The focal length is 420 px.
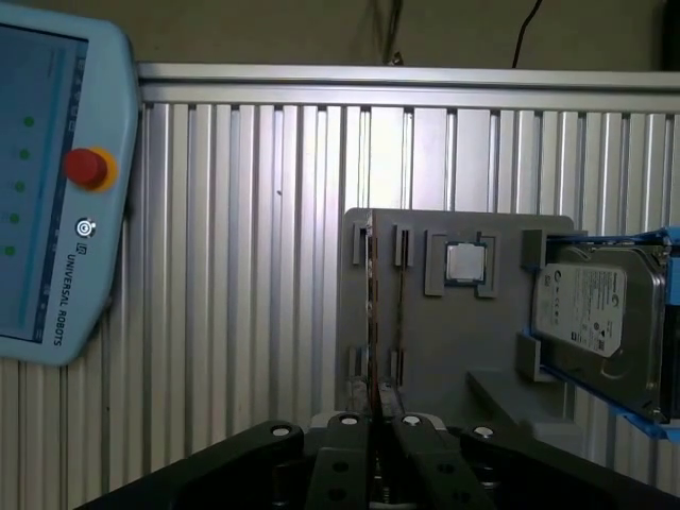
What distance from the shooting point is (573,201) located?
37.8 centimetres

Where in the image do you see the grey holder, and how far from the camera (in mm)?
(446, 351), 379 mm

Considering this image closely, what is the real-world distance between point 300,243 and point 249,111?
0.425 ft

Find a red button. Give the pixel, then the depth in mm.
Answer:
(85,166), 328 mm

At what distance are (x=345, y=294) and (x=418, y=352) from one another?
0.274ft

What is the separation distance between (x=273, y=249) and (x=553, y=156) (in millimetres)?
266

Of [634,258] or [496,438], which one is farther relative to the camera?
[634,258]

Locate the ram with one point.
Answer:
(373, 318)

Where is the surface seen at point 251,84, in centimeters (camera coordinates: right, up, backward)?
(-8.2, 16.0, -38.2)

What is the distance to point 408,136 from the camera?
1.247 feet

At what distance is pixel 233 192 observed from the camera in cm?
38.4

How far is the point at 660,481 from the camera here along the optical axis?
38.7 centimetres

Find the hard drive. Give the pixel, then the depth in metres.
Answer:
[595, 308], 0.284 metres

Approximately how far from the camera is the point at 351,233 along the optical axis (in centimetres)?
37.6

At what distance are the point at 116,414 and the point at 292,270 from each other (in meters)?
0.215

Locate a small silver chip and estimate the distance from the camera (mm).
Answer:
(464, 261), 365 mm

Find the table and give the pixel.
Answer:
(245, 266)

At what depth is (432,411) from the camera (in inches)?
14.98

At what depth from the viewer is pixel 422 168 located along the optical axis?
37.9cm

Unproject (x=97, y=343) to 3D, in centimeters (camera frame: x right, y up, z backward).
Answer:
(-22.8, -7.9, -39.0)

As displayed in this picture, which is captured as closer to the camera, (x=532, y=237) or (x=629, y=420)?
(x=629, y=420)

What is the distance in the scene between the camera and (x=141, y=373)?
388mm

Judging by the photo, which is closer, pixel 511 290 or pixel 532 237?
pixel 532 237
